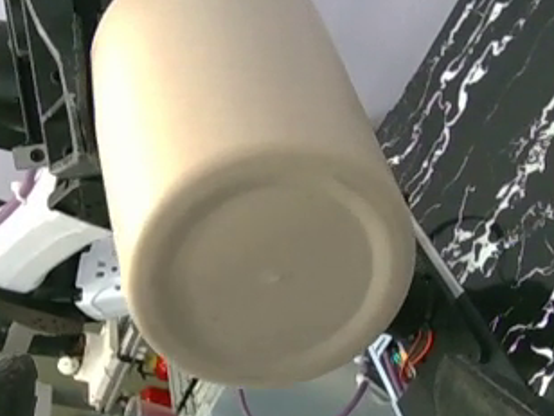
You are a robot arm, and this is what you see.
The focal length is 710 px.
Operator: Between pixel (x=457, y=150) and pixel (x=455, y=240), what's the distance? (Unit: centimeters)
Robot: 9.3
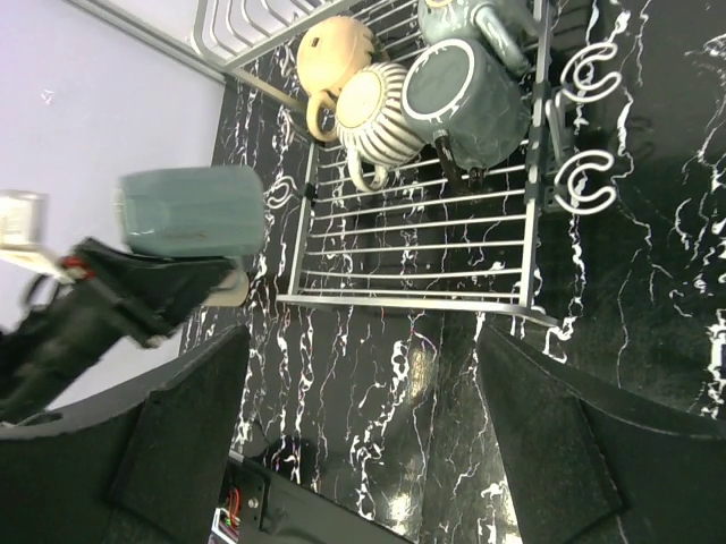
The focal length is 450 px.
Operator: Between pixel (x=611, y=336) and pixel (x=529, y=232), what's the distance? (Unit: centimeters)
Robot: 11.2
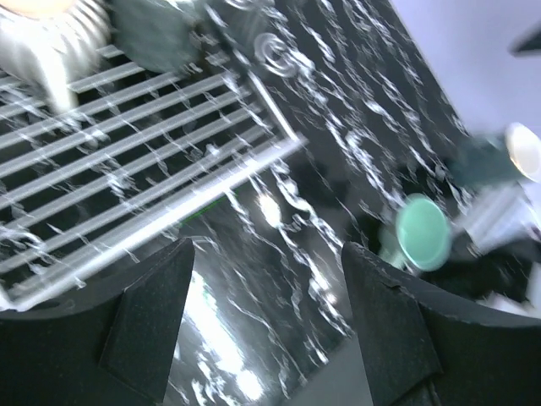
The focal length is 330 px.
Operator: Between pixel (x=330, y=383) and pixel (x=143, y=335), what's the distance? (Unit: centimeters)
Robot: 37.0
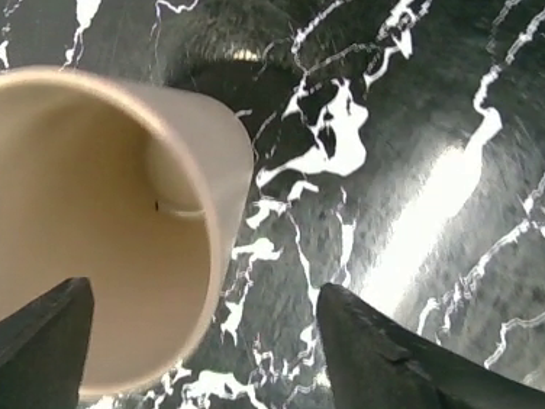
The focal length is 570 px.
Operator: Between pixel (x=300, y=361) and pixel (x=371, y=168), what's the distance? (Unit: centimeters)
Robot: 10.1
